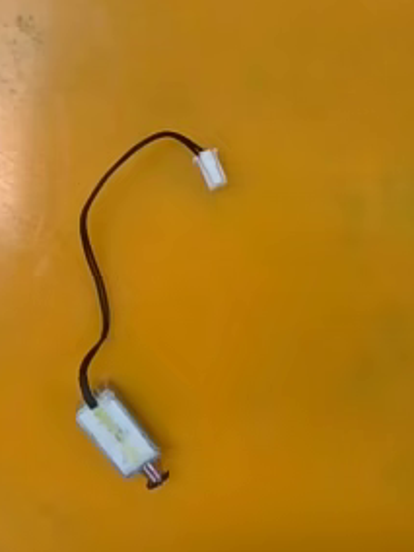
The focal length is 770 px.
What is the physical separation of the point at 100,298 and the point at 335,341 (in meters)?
0.058

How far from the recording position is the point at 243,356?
0.617 feet

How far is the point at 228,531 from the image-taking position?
192 mm

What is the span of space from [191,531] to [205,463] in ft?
0.062

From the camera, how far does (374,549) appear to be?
0.196 m

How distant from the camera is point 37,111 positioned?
17.9 cm

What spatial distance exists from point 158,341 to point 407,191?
0.069 m

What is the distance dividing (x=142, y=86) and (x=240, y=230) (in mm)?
40

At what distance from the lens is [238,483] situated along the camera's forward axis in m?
0.191

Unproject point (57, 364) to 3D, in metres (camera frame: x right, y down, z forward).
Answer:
(-0.037, 0.022, 0.185)

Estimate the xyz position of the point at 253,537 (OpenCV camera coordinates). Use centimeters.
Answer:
(1.2, 6.8, 19.3)

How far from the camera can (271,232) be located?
18.6 cm

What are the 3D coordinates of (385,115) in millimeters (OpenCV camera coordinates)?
(41, -36, 186)

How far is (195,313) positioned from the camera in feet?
0.611

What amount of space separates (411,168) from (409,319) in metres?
0.036

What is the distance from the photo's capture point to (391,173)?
187 mm

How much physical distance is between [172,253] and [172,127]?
1.13 inches

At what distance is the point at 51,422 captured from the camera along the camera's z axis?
18.6 centimetres
